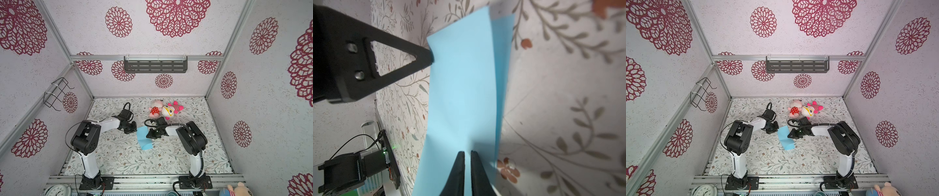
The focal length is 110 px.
* **camera depth of the sheet seen at column 461, row 85:** 3.8 inches
* **camera depth of the point at column 347, row 105:** 19.4 inches
* **camera depth of the point at column 388, row 75:** 4.1 inches
* **camera depth of the point at column 349, row 164:** 11.4 inches
* **camera depth of the point at column 445, row 113:** 4.7 inches
* **camera depth of the point at column 398, row 16:** 7.7 inches
* **depth reading for the point at column 375, row 134:** 18.2 inches
* **the sheet seen at column 461, row 85 / the point at column 398, row 16 distance:** 7.9 inches
